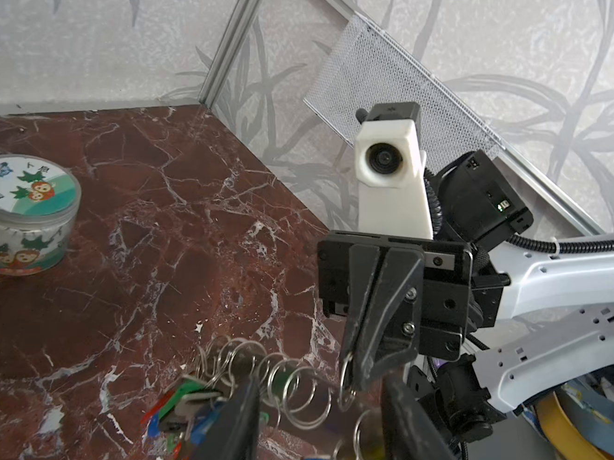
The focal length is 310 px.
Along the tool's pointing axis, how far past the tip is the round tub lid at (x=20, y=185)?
around 8.8 inches

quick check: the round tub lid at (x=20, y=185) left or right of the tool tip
left

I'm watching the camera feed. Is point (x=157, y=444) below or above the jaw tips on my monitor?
below

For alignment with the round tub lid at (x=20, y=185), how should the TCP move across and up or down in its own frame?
left: 11.3 inches, down: 1.0 inches

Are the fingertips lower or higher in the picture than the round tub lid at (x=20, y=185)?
lower

